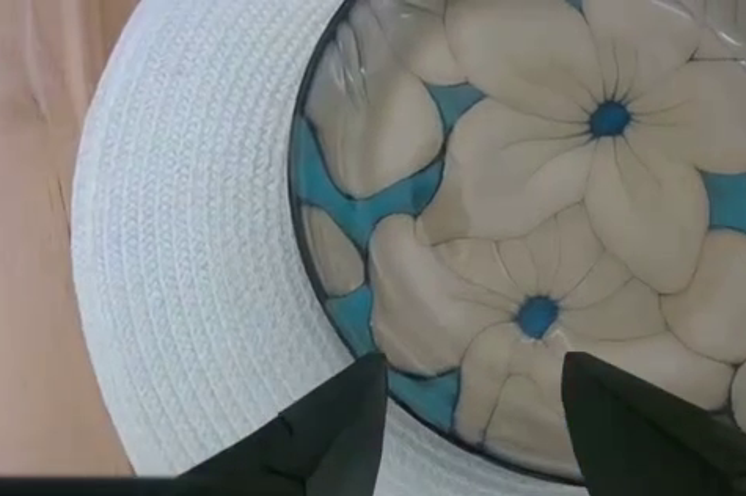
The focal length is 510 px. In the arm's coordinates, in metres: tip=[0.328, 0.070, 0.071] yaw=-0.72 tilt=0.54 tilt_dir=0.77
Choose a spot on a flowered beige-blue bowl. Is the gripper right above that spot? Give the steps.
Flowered beige-blue bowl: pixel (596, 204)
Spot straight below the gripper: (444, 374)
Error right in the picture ~ 0.057 m
Error up in the picture ~ 0.063 m
Picture right, in the arm's axes = (cos(yaw), sin(yaw)) = (cos(-0.72), sin(-0.72)) = (0.752, -0.659)
Picture up, in the arm's axes = (-sin(yaw), cos(yaw)) = (0.659, 0.752)
Move = error right * picture right + error up * picture up = 0.057 * (0.752, -0.659) + 0.063 * (0.659, 0.752) = (0.084, 0.010) m
New position = tip + move = (0.328, 0.070) + (0.084, 0.010) = (0.412, 0.080) m
Distance to move = sqrt(0.084**2 + 0.010**2) = 0.085 m
Lined up (within 0.02 m)? 0.085 >= 0.02, so no
